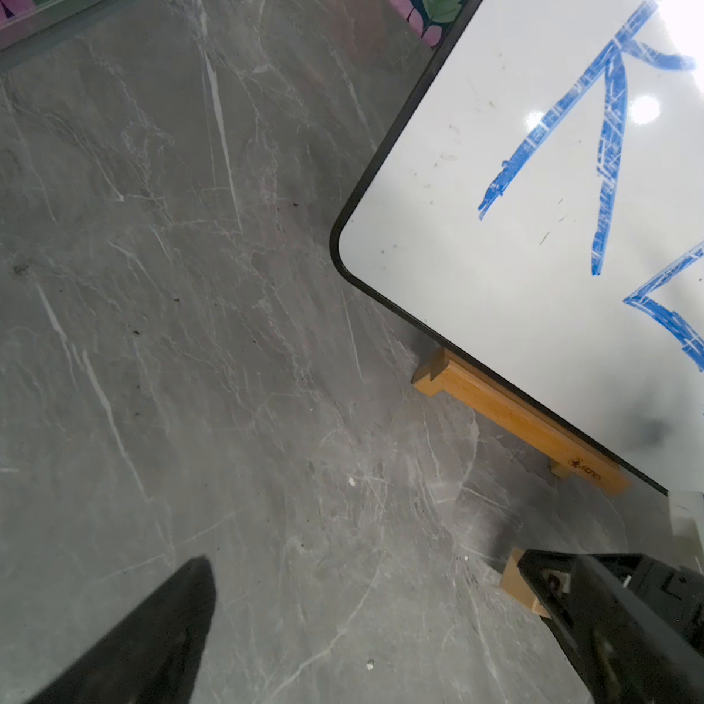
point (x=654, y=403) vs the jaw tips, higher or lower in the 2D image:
higher
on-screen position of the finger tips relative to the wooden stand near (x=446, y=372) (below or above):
below
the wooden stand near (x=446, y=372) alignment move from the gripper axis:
right: 3.1 cm, down: 3.8 cm
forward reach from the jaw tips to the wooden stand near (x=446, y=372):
16.2 cm
